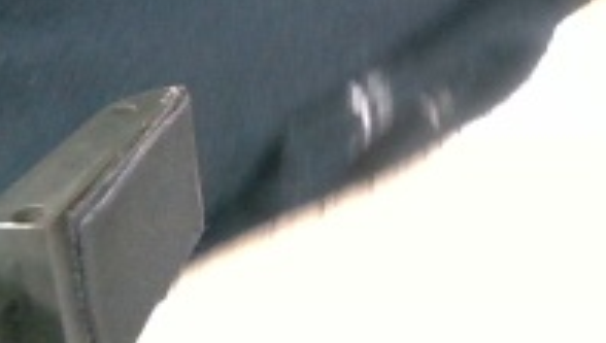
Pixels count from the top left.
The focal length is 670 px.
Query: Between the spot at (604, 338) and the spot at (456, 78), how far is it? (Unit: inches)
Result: 5.4 inches
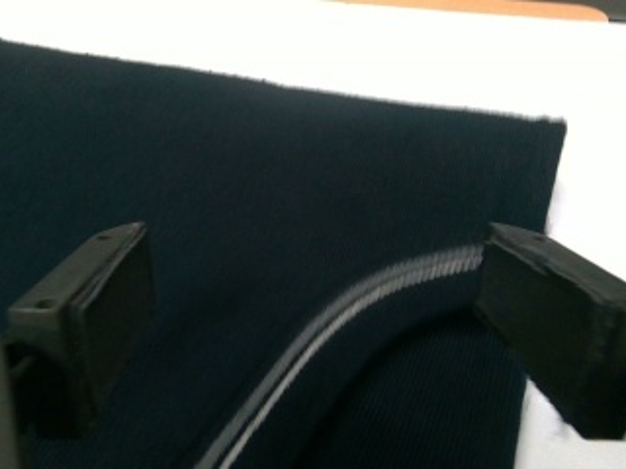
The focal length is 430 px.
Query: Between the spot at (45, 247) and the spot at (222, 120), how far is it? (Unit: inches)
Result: 4.4 inches
